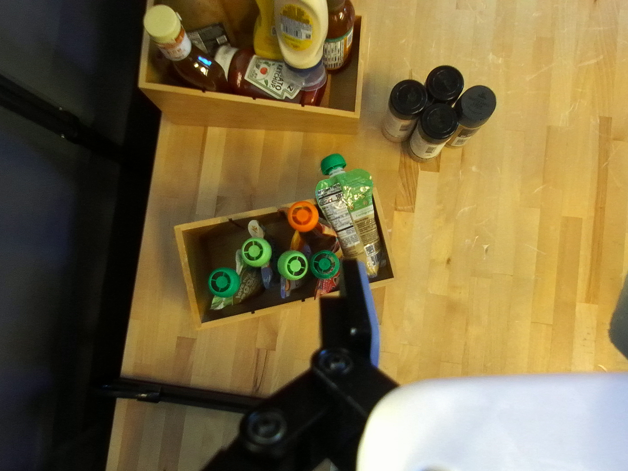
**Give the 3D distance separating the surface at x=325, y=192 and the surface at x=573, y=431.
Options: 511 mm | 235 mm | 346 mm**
511 mm

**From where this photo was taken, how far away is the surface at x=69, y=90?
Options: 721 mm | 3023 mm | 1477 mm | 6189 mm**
721 mm

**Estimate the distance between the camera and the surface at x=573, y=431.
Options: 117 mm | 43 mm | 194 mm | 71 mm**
71 mm

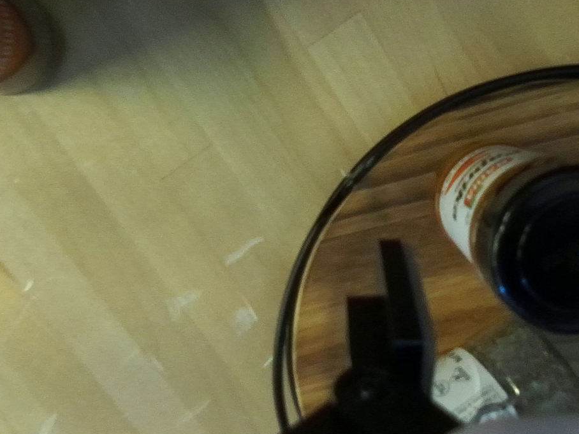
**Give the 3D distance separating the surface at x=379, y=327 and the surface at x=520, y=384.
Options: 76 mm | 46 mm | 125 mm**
125 mm

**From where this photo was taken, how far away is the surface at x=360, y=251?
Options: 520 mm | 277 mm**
277 mm

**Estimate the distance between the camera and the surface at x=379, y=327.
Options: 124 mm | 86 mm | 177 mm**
124 mm

